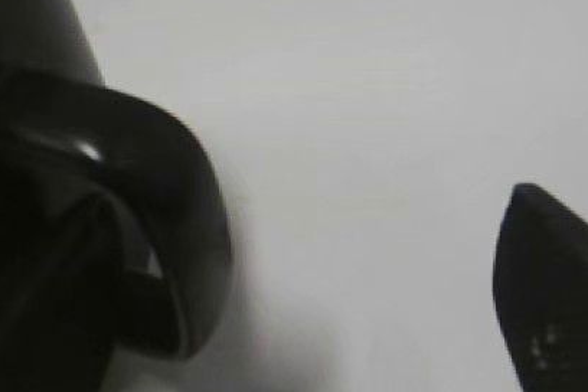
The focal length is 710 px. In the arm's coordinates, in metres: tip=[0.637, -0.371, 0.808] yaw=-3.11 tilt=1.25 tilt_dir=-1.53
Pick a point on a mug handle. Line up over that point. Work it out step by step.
Mug handle: at (97, 134)
Going straight down, the gripper lands at: (318, 353)
Error right in the image ≈ -0.026 m
Error up in the image ≈ -0.008 m, after correcting for the viewing angle (in raw pixels, the point is above the landing spot)
Image right, in the arm's axes = (cos(yaw), sin(yaw)) = (cos(-3.11), sin(-3.11)) = (-1.000, -0.032)
Image up, in the arm's axes = (-sin(yaw), cos(yaw)) = (0.032, -1.000)
Move = error right × image right + error up × image up = -0.026 × (-1.000, -0.032) + (-0.008) × (0.032, -1.000) = (0.026, 0.009) m
Target = tip + move = (0.637, -0.371) + (0.026, 0.009) = (0.663, -0.362) m
Length of the move = √(0.026² + 0.009²) = 0.028 m
Lined up before moving (within 0.02 m)? 0.028 ≥ 0.02, so no
